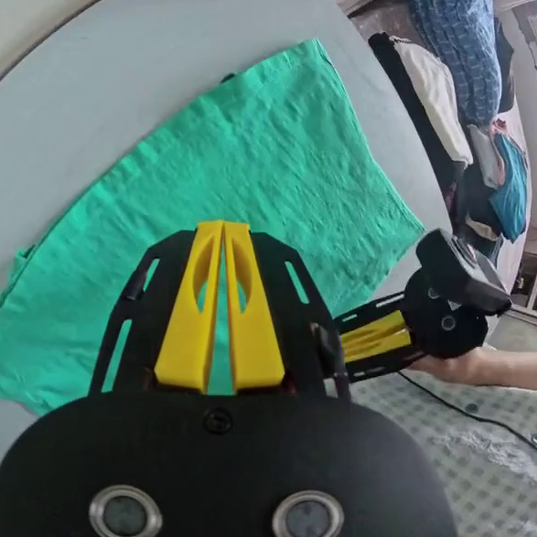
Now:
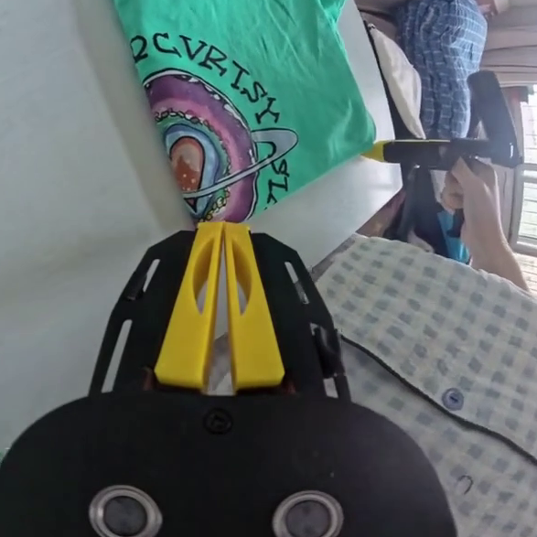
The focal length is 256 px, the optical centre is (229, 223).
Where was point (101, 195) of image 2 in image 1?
hidden
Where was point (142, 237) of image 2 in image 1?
hidden
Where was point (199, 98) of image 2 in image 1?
hidden
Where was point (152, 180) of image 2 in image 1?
hidden
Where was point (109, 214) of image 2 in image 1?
hidden
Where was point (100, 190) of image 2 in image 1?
hidden
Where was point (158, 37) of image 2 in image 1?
hidden
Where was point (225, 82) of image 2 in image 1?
hidden
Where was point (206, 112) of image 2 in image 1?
hidden
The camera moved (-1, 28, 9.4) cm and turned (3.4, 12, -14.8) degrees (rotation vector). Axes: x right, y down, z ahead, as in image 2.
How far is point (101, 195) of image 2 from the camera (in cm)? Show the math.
In image 1: hidden, so can't triangulate
Depth by eye ≈ 18.4 cm
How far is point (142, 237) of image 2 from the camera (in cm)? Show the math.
In image 1: hidden, so can't triangulate
Depth by eye ≈ 20.4 cm
